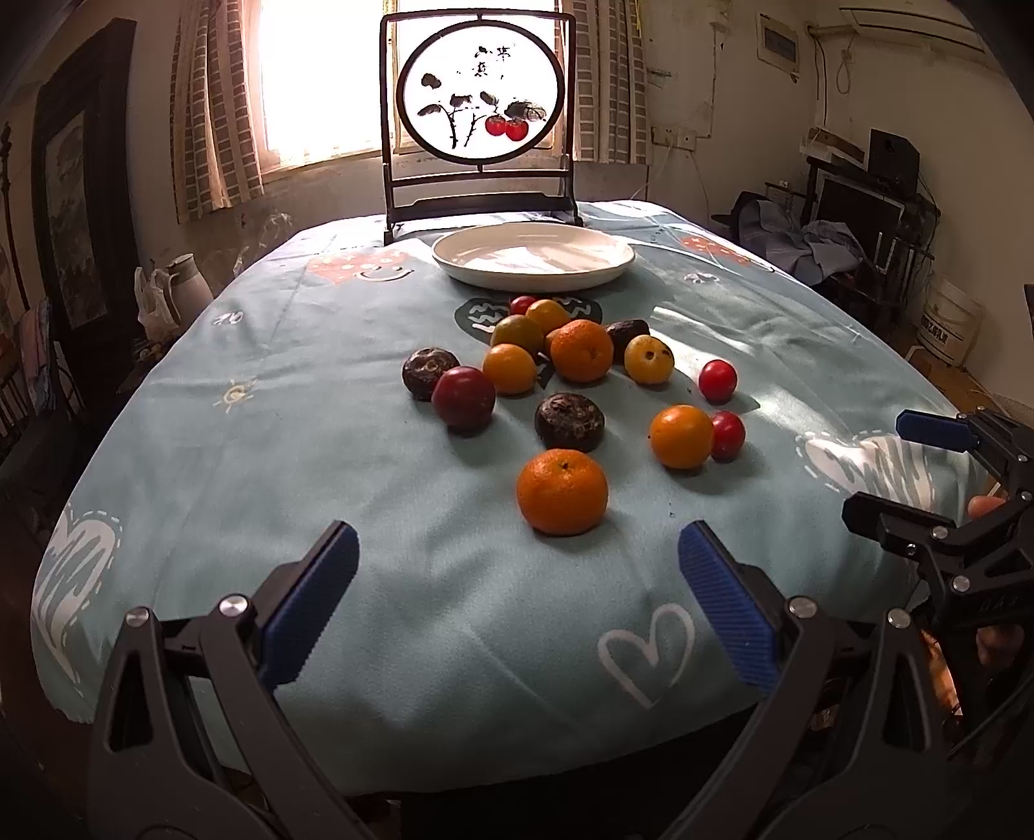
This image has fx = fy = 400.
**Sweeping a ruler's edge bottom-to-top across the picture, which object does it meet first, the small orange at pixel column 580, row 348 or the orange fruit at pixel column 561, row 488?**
the orange fruit

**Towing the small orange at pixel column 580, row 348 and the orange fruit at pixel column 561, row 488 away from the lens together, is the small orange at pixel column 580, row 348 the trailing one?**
no

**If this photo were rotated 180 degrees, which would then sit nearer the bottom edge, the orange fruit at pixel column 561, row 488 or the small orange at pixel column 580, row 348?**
the small orange

